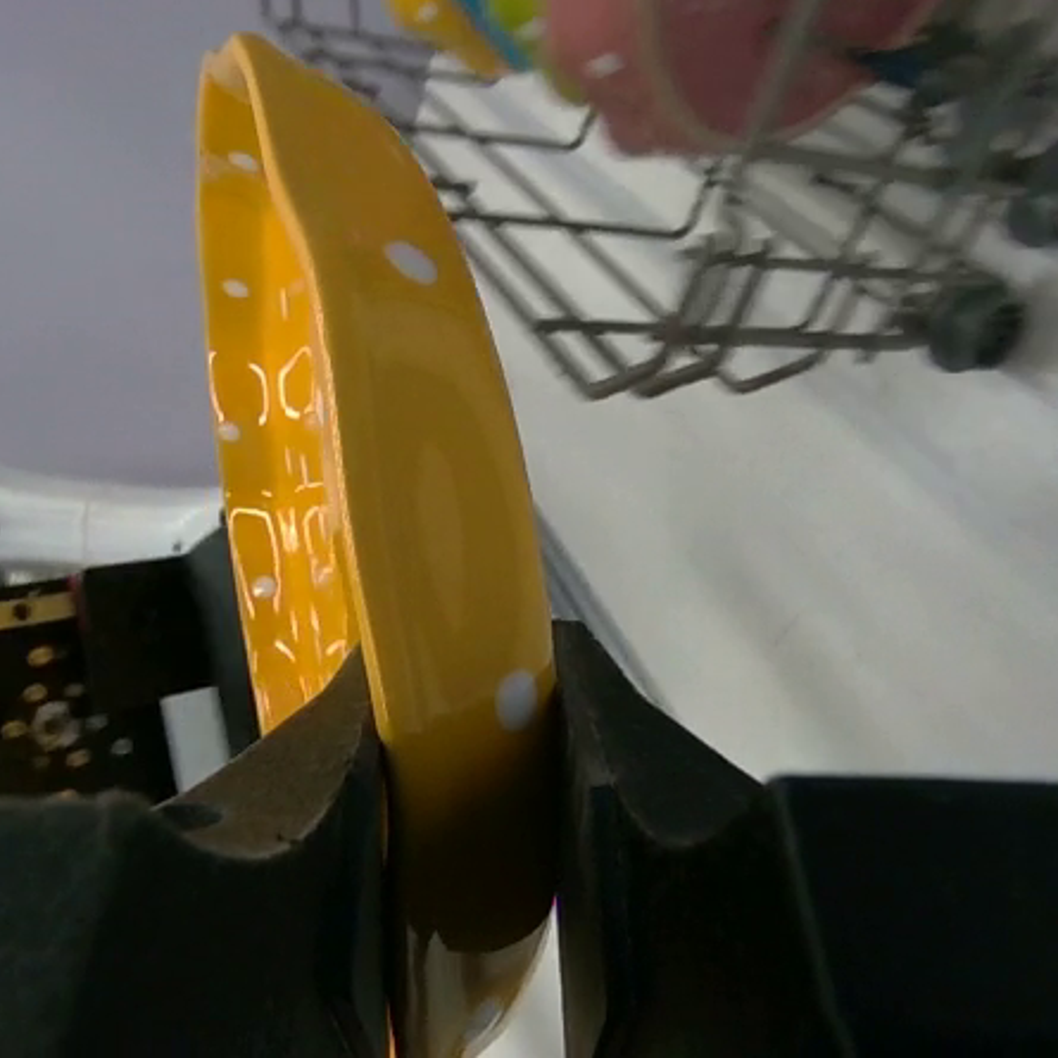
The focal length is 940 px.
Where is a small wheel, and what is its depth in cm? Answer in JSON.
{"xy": [975, 326], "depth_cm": 30.6}
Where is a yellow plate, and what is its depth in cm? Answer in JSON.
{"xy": [367, 433], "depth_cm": 10.8}
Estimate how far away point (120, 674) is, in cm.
31.8
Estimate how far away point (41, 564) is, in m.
0.593
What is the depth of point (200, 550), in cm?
34.0
